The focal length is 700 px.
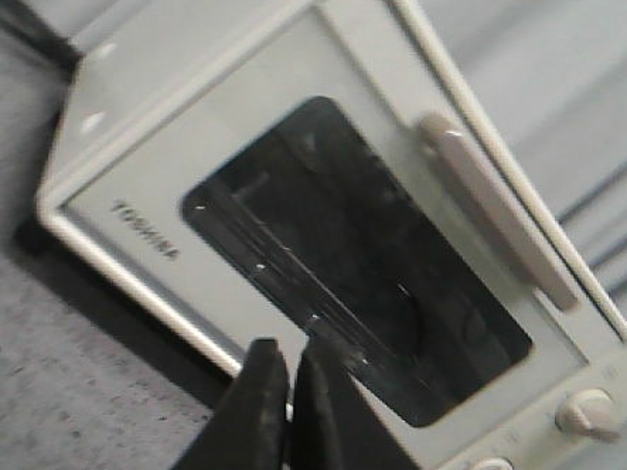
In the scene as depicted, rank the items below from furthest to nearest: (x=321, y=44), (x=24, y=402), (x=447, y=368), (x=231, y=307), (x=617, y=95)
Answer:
1. (x=617, y=95)
2. (x=447, y=368)
3. (x=231, y=307)
4. (x=321, y=44)
5. (x=24, y=402)

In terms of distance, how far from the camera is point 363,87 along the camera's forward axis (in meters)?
0.326

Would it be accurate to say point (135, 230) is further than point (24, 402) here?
Yes

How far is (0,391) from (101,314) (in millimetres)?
99

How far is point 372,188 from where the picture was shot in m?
0.358

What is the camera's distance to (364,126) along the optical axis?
33.7 cm

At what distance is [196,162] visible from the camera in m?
0.332

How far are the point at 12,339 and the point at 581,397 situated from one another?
1.067 ft

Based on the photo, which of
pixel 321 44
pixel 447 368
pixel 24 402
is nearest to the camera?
pixel 24 402

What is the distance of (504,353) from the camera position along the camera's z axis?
41.6 centimetres

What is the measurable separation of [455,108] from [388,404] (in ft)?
0.613

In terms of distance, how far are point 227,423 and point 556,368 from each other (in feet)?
1.238

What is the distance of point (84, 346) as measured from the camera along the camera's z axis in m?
0.330

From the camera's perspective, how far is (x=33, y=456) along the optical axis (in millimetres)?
258

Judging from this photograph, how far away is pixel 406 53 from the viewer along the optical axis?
31.6 centimetres

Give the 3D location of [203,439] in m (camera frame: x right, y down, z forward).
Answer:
(-0.013, 0.024, 0.083)

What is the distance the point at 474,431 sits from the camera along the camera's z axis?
0.441 m

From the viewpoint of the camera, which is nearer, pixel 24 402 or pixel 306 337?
pixel 24 402

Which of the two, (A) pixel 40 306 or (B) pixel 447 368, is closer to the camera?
(A) pixel 40 306

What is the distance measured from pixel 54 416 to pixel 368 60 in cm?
20.2

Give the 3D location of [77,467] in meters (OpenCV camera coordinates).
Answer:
(-0.091, 0.089, 0.273)

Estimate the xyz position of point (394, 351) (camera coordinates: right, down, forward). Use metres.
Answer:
(0.046, 0.067, 0.406)

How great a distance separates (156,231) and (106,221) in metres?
0.024
